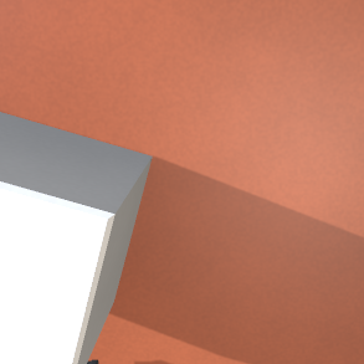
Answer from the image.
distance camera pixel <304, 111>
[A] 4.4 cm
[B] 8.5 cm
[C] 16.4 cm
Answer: [B]
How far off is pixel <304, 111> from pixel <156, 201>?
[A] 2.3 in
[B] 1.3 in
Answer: [B]
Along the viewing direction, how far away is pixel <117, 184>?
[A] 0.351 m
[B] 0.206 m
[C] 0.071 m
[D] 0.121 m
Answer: [C]
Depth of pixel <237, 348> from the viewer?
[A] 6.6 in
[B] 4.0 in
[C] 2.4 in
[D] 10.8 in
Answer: [B]
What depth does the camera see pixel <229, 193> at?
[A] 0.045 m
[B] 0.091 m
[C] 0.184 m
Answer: [B]
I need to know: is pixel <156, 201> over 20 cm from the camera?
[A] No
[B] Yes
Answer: [A]
